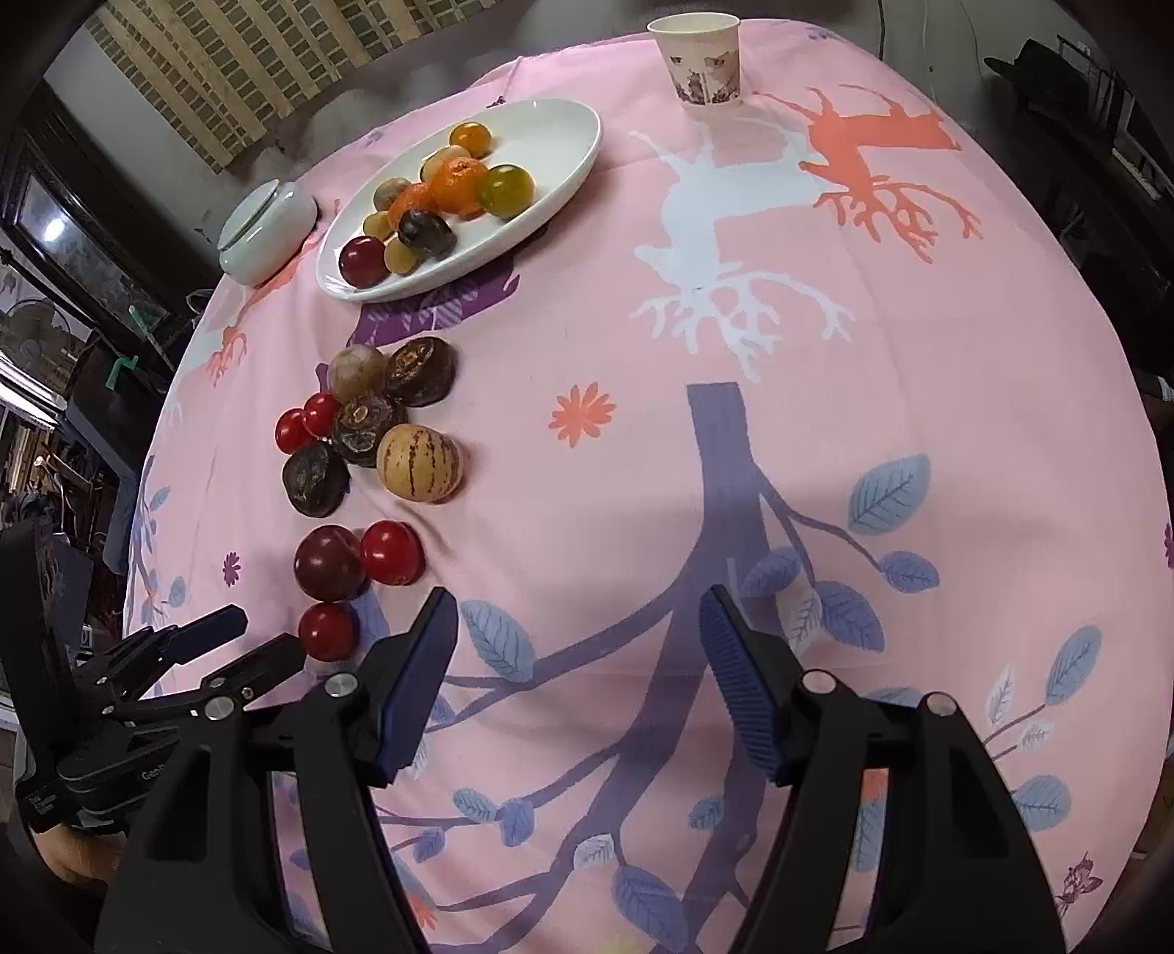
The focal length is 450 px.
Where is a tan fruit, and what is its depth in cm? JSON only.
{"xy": [417, 461], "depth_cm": 19.1}
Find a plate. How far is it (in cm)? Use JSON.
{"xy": [548, 137], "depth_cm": 30.3}
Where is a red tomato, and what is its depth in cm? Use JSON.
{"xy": [393, 555], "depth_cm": 19.5}
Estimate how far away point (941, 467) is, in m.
0.15
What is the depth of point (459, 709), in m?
0.18
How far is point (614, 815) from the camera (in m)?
0.14
